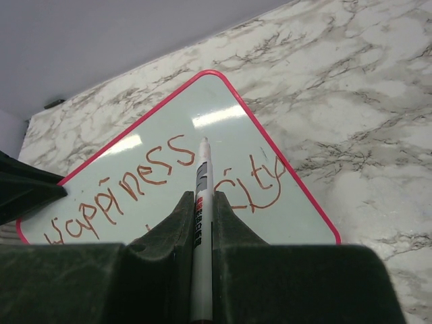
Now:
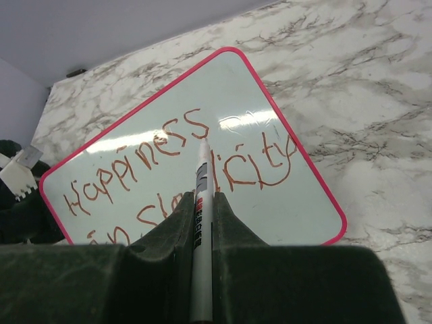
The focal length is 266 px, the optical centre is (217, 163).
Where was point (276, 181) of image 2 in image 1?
[267, 203]
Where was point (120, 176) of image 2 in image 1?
[105, 210]
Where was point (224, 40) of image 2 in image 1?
[201, 61]
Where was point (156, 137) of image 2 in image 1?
[140, 166]
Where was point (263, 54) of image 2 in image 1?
[241, 72]
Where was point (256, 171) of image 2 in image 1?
[246, 194]
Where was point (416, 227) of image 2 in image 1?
[410, 234]
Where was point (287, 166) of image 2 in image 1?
[278, 187]
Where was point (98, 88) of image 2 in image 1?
[78, 117]
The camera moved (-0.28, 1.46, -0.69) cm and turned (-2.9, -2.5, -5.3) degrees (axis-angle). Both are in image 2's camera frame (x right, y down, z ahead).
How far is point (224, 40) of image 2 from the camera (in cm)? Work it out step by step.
Same point in image 1: (201, 61)
Lens distortion: small
Without the rotation = (201, 61) rotated by (2.9, 2.5, 5.3) degrees = (223, 45)
Disparity in y = 45 - 40 = 5 px, too small to triangulate
Estimated depth ~ 60.1 cm
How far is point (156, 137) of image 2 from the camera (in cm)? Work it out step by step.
Same point in image 1: (140, 166)
Lens distortion: small
Without the rotation = (140, 166) rotated by (2.9, 2.5, 5.3) degrees = (153, 146)
Disparity in y = 146 - 137 = 9 px, too small to triangulate
Estimated depth ~ 35.3 cm
